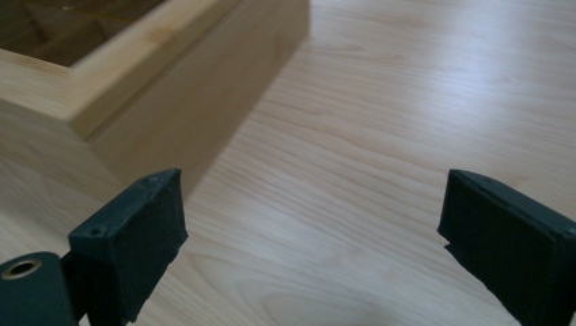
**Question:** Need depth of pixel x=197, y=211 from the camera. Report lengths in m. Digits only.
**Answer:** 0.175

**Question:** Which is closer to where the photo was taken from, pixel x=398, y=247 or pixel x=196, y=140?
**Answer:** pixel x=398, y=247

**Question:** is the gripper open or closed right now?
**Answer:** it's open, with a wide gap between its fingers.

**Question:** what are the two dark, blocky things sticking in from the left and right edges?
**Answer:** they look like the fingers of the gripper the camera is mounted on.

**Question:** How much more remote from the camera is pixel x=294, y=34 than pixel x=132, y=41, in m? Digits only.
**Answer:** 0.124

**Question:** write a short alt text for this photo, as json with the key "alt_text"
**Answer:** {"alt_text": "a robot gripper's two dark fingers over a pale wood-grain surface, with the corner of a wooden box at the upper left"}

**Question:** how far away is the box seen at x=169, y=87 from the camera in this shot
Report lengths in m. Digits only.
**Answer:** 0.145

